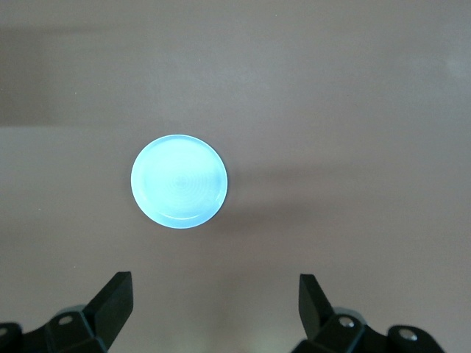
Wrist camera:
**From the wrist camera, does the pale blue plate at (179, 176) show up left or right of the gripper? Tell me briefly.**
Left, that's it.

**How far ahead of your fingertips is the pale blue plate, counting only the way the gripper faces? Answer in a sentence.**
That'd be 40.0 cm.

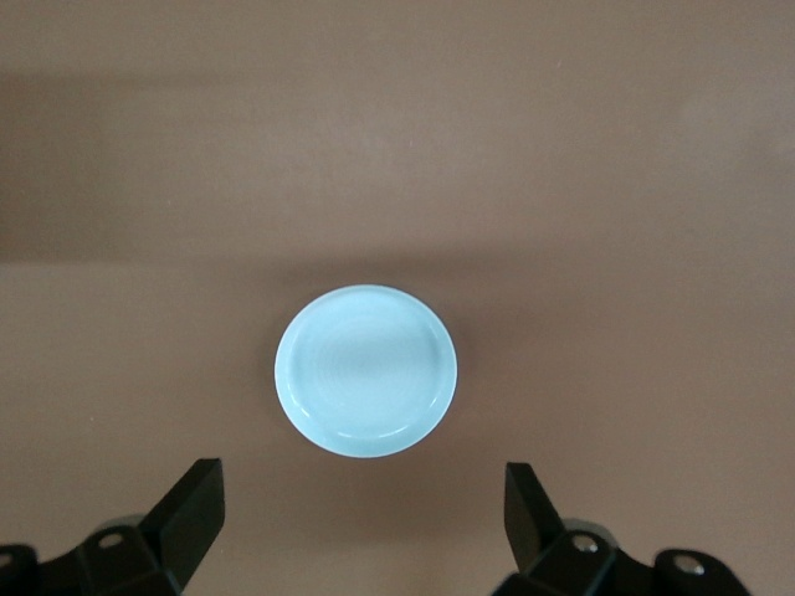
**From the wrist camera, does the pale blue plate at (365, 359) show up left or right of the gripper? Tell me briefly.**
Left, that's it.

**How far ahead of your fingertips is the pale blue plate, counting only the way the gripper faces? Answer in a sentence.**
That'd be 33.2 cm.

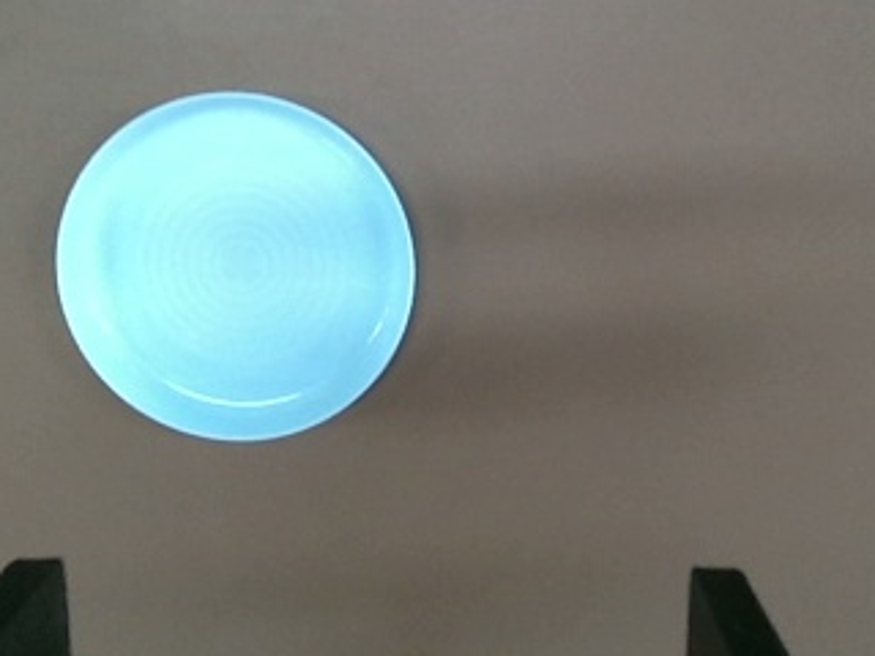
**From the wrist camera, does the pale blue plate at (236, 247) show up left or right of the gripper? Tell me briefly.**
Left, that's it.

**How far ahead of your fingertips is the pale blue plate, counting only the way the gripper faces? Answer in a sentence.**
That'd be 39.7 cm.

